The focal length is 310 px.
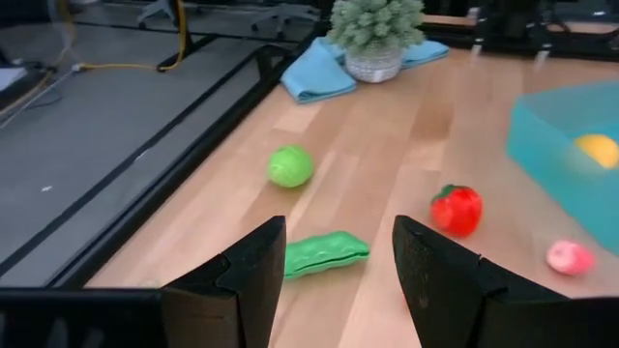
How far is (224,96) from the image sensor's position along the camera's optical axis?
2.177 metres

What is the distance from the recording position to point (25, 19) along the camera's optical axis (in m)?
3.010

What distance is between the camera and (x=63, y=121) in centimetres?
212.7

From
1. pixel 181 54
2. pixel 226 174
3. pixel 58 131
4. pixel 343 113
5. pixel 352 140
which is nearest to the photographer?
pixel 226 174

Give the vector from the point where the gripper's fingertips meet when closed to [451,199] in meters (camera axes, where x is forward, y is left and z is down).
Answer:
(0.183, -0.120, 0.002)

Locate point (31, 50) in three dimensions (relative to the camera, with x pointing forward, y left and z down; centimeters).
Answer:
(292.2, 264.5, -119.2)

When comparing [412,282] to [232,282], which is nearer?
[232,282]

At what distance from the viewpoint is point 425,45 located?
1.935 ft

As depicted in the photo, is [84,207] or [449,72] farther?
[84,207]

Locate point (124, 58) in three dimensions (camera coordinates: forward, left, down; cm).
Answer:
(276.9, 167.9, -106.1)

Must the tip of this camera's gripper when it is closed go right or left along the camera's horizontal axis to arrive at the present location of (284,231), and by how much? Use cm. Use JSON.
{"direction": "left", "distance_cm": 1.9}

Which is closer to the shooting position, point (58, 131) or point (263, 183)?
point (263, 183)

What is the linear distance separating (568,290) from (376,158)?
0.737ft

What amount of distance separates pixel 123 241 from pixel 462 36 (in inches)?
25.87

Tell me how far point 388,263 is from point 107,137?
2.154 meters

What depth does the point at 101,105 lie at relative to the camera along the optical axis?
2.227 metres

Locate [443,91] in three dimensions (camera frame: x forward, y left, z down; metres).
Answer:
(0.495, -0.208, -0.136)

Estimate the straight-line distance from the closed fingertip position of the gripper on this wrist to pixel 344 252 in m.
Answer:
0.173

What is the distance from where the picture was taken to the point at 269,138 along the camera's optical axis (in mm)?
439

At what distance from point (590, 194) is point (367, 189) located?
20.6cm

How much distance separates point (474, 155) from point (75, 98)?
2.854 m

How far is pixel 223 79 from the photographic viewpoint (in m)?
2.362

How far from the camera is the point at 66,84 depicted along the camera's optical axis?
2.527 meters

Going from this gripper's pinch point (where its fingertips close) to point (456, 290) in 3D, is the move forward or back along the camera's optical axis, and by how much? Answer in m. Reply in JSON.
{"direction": "back", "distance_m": 0.040}

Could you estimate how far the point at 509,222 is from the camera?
1.027 feet

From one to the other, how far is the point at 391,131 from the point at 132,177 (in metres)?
1.631

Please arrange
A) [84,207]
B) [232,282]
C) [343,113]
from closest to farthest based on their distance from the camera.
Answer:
[232,282]
[343,113]
[84,207]
